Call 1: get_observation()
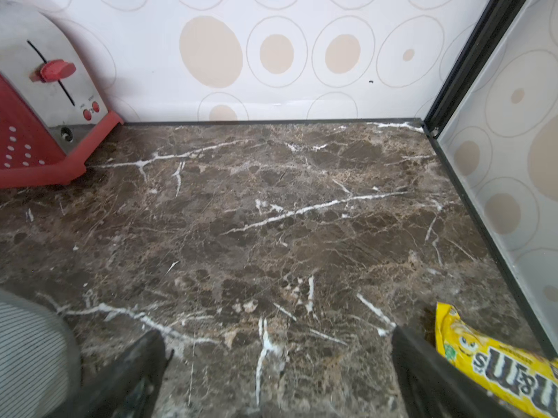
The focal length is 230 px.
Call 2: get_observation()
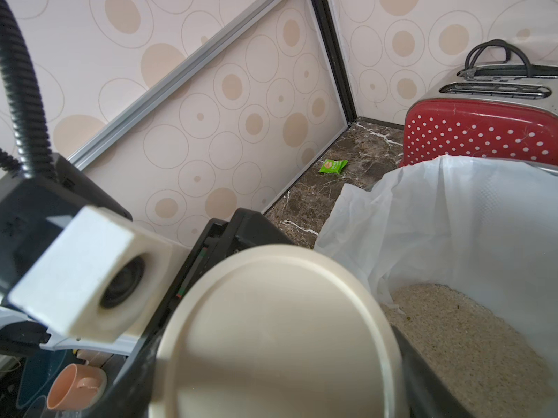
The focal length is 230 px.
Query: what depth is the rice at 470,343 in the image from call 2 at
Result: 35.1 cm
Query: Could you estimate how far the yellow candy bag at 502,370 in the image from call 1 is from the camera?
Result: 21.4 cm
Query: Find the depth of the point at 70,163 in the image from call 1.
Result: 34.3 cm
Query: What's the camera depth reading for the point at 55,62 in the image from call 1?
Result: 32.0 cm
